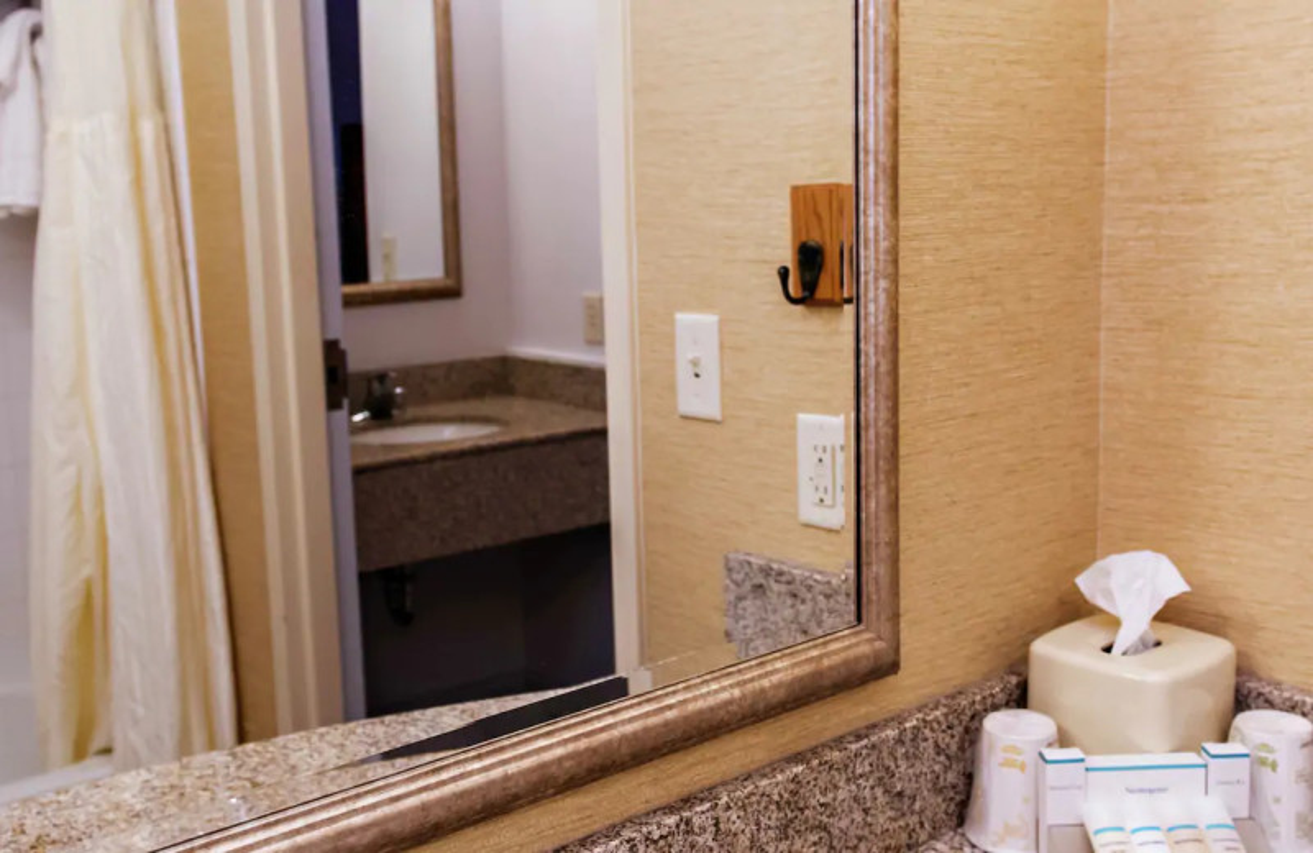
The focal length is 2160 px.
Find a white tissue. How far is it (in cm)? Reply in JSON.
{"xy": [1133, 594], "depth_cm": 149.0}
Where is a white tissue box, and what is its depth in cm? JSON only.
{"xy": [1133, 688], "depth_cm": 144.1}
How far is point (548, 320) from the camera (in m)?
1.278
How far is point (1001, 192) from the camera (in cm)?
148.1
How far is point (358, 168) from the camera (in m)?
1.186
